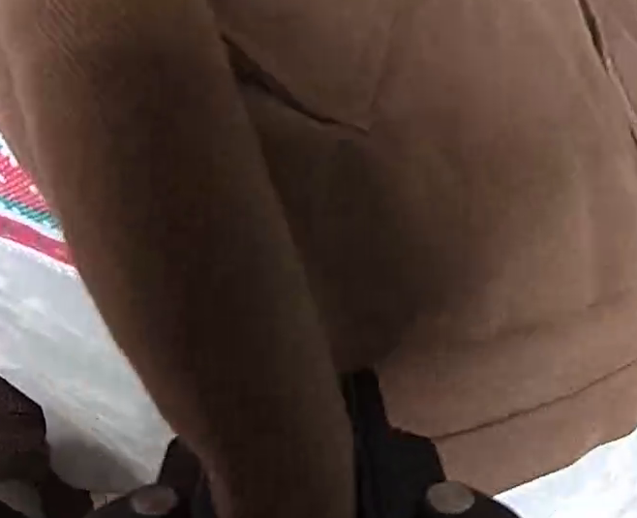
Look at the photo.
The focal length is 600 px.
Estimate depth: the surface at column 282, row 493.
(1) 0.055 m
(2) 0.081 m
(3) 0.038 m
(2)
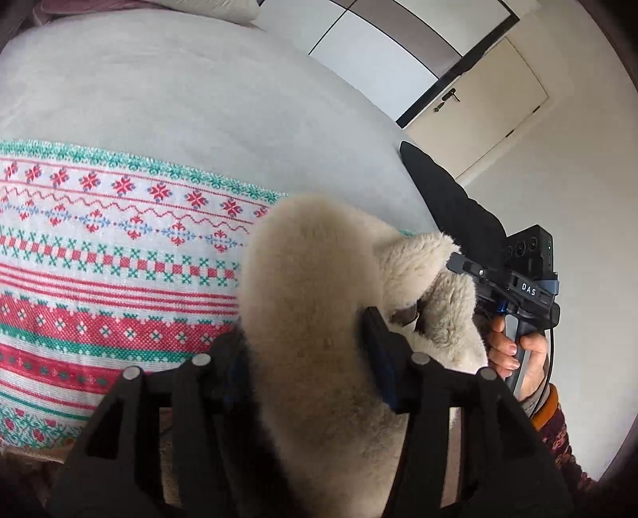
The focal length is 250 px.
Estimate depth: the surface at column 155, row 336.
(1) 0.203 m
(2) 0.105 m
(2)
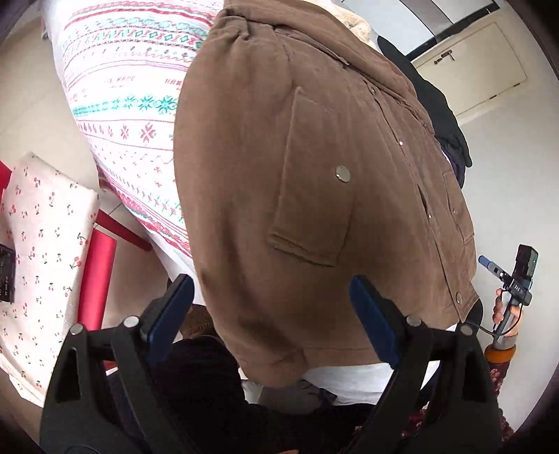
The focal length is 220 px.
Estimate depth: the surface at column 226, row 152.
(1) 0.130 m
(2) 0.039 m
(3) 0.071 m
(1)
